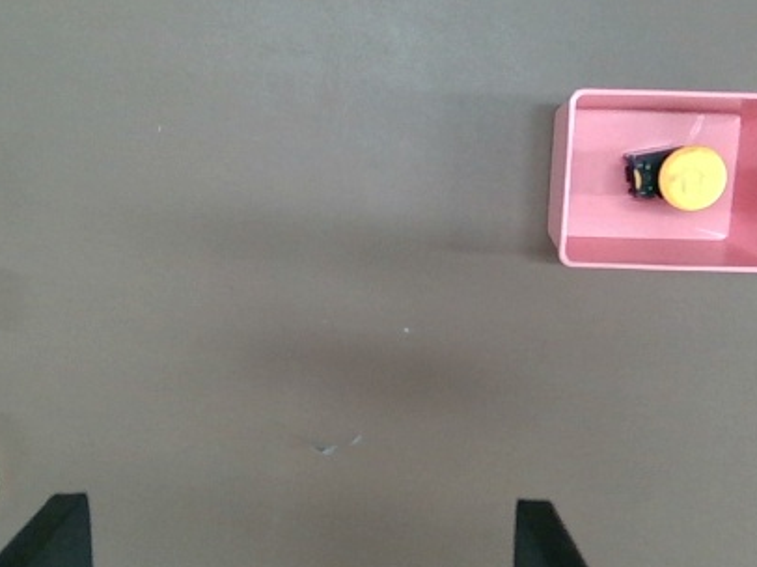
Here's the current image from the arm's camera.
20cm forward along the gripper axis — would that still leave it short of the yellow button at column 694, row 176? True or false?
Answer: true
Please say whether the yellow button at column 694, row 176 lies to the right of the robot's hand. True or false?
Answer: true
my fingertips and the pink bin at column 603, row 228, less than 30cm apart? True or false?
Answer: false
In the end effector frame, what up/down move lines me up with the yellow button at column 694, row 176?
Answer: up 7.5cm
